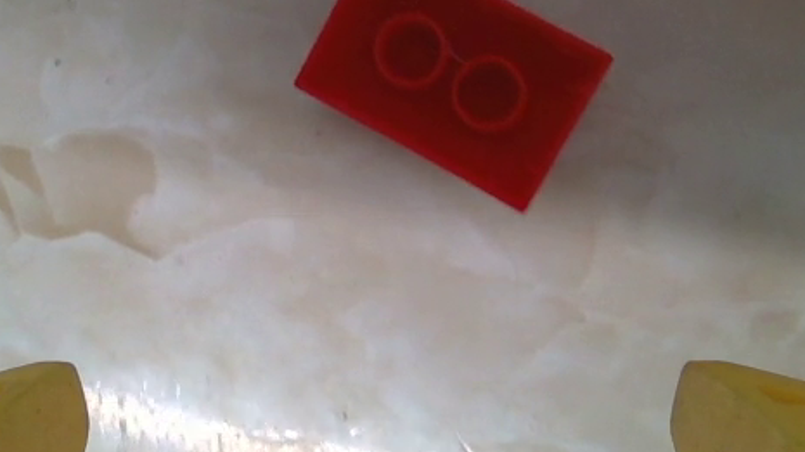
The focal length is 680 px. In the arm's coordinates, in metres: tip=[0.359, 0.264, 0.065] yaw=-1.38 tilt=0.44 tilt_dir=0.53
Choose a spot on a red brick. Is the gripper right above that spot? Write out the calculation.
Red brick: pixel (454, 68)
Going straight down, the gripper lands at: (417, 292)
Error right in the picture ≈ 0.009 m
Error up in the picture ≈ 0.046 m
Picture right, in the arm's axes = (cos(yaw), sin(yaw)) = (cos(-1.38), sin(-1.38)) = (0.190, -0.982)
Picture up, in the arm's axes = (-sin(yaw), cos(yaw)) = (0.982, 0.190)
Move = error right × picture right + error up × picture up = 0.009 × (0.190, -0.982) + 0.046 × (0.982, 0.190) = (0.047, 0.000) m
Target = tip + move = (0.359, 0.264) + (0.047, 0.000) = (0.406, 0.264) m
Length of the move = √(0.047² + 0.000²) = 0.047 m
Lined up (within 0.02 m)? 0.047 ≥ 0.02, so no
